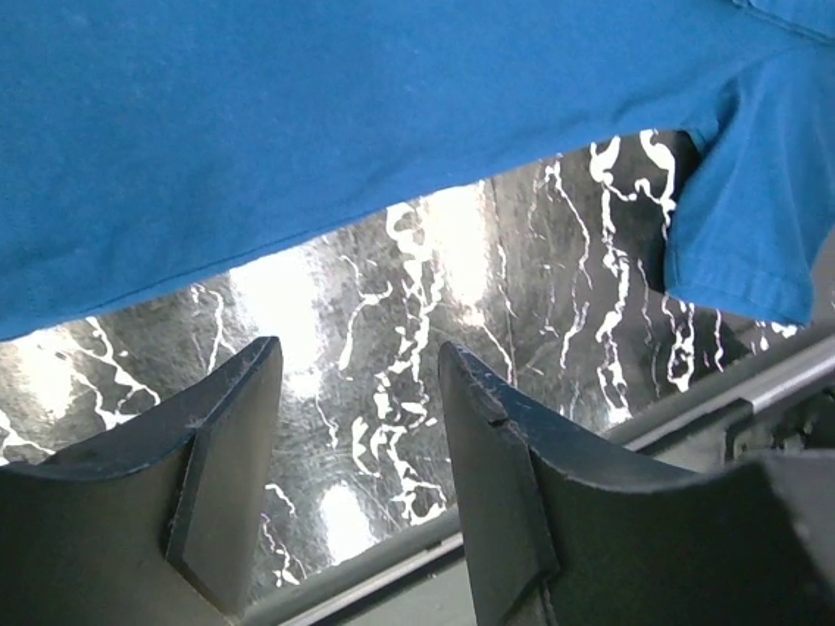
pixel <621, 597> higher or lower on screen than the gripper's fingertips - Lower.
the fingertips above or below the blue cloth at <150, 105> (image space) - Below.
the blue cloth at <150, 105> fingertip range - 149 millimetres.
